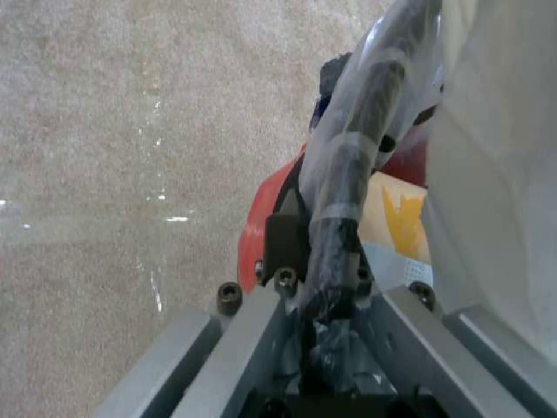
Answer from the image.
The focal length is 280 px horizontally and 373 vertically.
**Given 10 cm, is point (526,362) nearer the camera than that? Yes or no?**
yes

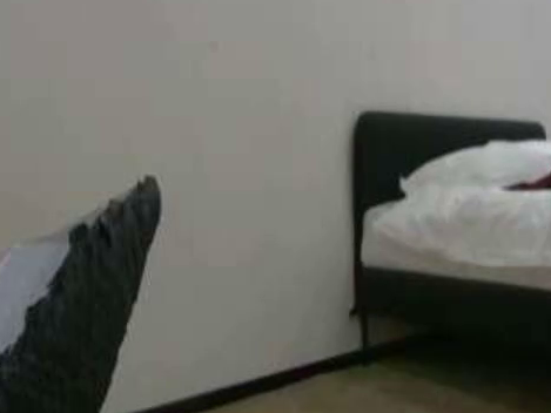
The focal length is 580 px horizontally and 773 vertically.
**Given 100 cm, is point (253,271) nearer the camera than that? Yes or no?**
no

